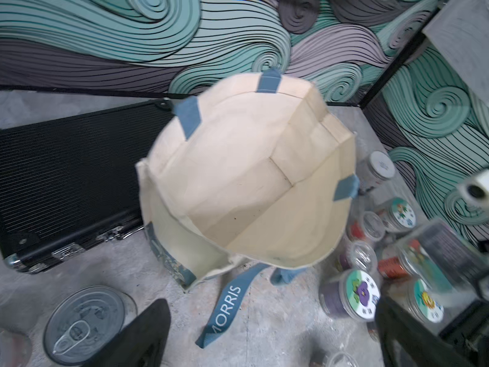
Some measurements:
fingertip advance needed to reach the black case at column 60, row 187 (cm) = 21
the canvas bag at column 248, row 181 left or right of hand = left
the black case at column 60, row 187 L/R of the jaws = left
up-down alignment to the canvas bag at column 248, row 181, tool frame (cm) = 12 down
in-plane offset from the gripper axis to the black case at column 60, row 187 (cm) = 31 left; 5 down
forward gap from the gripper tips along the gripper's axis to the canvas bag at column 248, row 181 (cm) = 37
